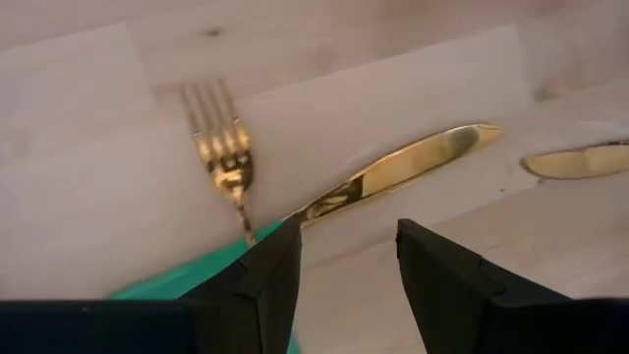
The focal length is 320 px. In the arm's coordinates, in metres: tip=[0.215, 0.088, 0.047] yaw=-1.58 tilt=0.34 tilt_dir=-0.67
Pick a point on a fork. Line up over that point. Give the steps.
Fork: pixel (219, 134)
Spot straight below the gripper: (314, 208)
Error right in the picture ≈ -0.046 m
Error up in the picture ≈ 0.038 m
Picture right, in the arm's axes = (cos(yaw), sin(yaw)) = (cos(-1.58), sin(-1.58)) = (-0.009, -1.000)
Picture up, in the arm's axes = (-sin(yaw), cos(yaw)) = (1.000, -0.009)
Move = error right × picture right + error up × picture up = -0.046 × (-0.009, -1.000) + 0.038 × (1.000, -0.009) = (0.038, 0.046) m
New position = tip + move = (0.215, 0.088) + (0.038, 0.046) = (0.253, 0.134) m
Distance to move = √(0.038² + 0.046²) = 0.060 m
Already lined up (within 0.02 m)? 0.060 ≥ 0.02, so no
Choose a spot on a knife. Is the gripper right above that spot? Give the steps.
Knife: pixel (600, 160)
Spot straight below the gripper: (314, 208)
Error right in the picture ≈ 0.178 m
Error up in the picture ≈ 0.023 m
Picture right, in the arm's axes = (cos(yaw), sin(yaw)) = (cos(-1.58), sin(-1.58)) = (-0.009, -1.000)
Picture up, in the arm's axes = (-sin(yaw), cos(yaw)) = (1.000, -0.009)
Move = error right × picture right + error up × picture up = 0.178 × (-0.009, -1.000) + 0.023 × (1.000, -0.009) = (0.021, -0.178) m
New position = tip + move = (0.215, 0.088) + (0.021, -0.178) = (0.236, -0.090) m
Distance to move = √(0.021² + (-0.178)²) = 0.179 m
Lined up (within 0.02 m)? 0.179 ≥ 0.02, so no
